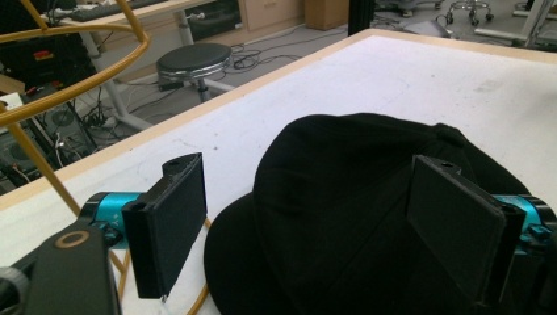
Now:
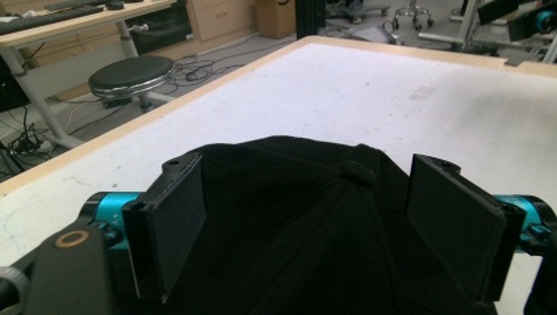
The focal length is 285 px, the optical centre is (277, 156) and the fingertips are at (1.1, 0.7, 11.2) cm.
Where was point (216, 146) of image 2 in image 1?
[318, 116]
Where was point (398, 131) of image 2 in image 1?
[465, 119]
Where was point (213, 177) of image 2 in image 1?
[319, 141]
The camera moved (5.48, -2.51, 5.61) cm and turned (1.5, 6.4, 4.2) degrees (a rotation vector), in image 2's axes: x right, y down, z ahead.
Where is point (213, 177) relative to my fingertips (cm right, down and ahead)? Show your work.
Match in image 1: (319, 141)
Lens distortion: small
Corrected for the turn = (319, 141) rotated by (-1.5, -6.4, -4.2) degrees = (286, 147)
Shift in x = 286 - 213 = 73 px
Pixels from centre = 286 - 277 = 9 px
Depth = (focal length * move right - pixels from centre * move ahead) / shift = (285 * 5.48 - 9 * 5.61) / 73 = (1561.8 - 50.49) / 73 = 1511.31 / 73 = 20.7 cm
Right of the camera = (x - centre x) * depth / focal length = (213 - 277) * 20.7 / 285 = -4.6 cm
Down from the camera = (y - centre y) * depth / focal length = (177 - 156) * 20.7 / 285 = 1.5 cm
Offset = (right, down, depth) - fingertips = (-4.6, 1.5, 20.7) - (1.1, 0.7, 11.2) = (-5.7, 0.8, 9.5) cm
Between the fingers? no
